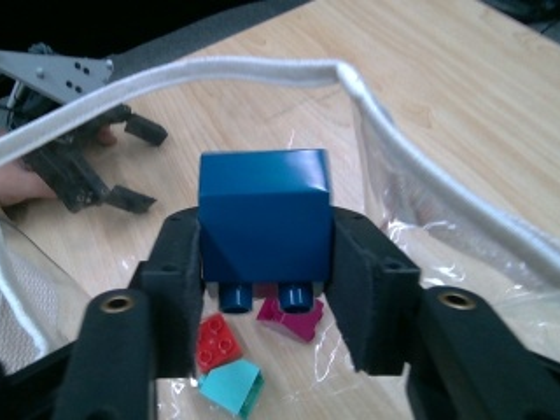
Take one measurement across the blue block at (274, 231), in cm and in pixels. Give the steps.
True size: about 3.1 cm
Edges: (202, 234), (332, 229)
Size in the image = sqrt((332 - 202)^2 + (234 - 229)^2) = 130 px
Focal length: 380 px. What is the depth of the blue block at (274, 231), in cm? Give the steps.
Distance = focal length * true size / size in the image = 380 * 3.1 / 130 = 9.1 cm
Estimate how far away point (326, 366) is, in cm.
26.8
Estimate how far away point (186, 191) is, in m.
0.365
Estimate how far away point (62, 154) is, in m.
0.313
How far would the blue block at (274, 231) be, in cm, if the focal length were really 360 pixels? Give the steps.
Distance = focal length * true size / size in the image = 360 * 3.1 / 130 = 8.6 cm
